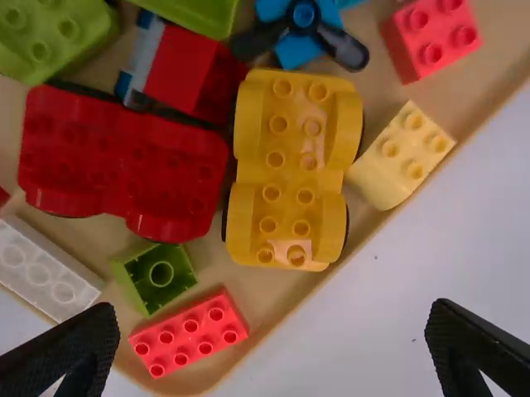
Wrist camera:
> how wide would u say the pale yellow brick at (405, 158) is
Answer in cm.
3.0 centimeters.
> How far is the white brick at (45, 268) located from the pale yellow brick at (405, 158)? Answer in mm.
195 millimeters.
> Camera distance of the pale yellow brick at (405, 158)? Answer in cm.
15.3 centimeters.
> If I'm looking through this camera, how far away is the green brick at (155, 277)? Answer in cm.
17.1 centimeters.
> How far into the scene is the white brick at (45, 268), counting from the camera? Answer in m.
0.173 meters.
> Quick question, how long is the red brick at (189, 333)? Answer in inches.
2.5 inches.
